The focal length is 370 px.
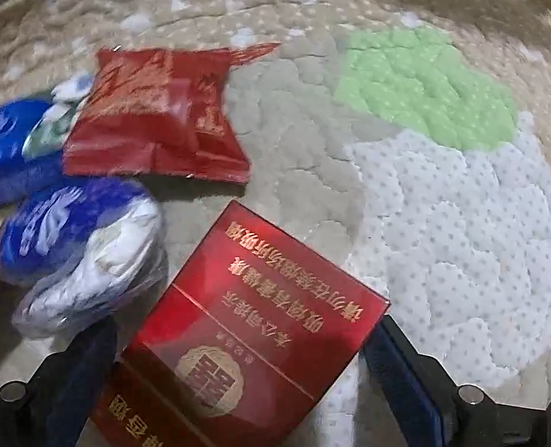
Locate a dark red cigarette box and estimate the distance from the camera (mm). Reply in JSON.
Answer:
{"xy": [246, 343], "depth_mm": 96}

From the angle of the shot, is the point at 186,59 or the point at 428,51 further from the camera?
the point at 428,51

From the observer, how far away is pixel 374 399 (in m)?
0.109

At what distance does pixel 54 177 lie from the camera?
12.4 centimetres

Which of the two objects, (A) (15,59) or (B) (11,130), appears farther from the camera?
(A) (15,59)

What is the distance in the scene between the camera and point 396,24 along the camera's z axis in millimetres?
168

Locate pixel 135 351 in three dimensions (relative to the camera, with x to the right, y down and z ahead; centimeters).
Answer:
(-4.1, 3.8, 9.8)

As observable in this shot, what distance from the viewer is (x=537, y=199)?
0.125 m

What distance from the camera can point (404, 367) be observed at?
86 mm

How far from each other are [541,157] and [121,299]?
0.173 meters

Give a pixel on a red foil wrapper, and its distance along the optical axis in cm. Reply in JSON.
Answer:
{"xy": [157, 117], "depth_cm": 11.4}

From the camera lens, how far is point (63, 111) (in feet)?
0.414

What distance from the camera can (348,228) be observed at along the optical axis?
0.129m

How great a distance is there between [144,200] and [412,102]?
0.390 feet

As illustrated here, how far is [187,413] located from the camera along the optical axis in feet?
0.297

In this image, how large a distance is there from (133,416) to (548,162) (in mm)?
188

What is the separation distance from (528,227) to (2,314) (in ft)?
0.742

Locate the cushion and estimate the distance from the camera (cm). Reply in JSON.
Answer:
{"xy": [454, 225], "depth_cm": 12.5}

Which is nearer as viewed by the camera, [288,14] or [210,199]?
[210,199]

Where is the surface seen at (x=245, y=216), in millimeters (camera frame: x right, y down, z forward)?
(-9, -2, 107)
